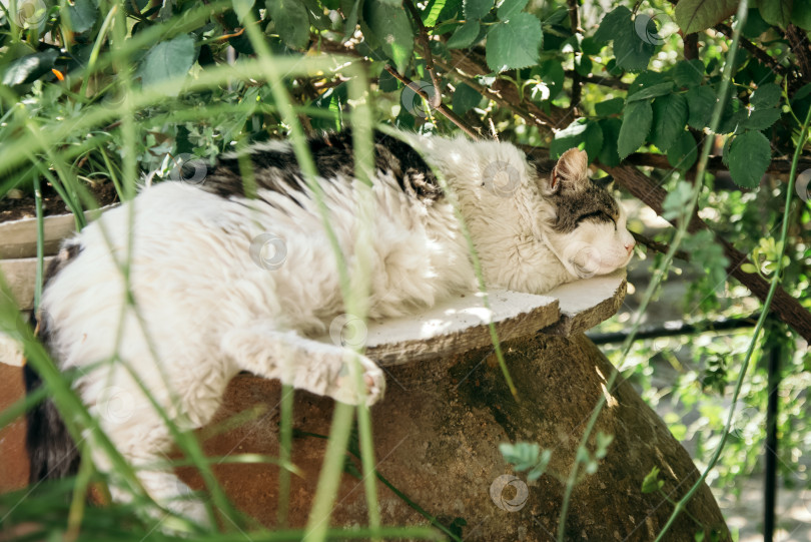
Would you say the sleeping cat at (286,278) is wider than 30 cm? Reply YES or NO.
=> NO
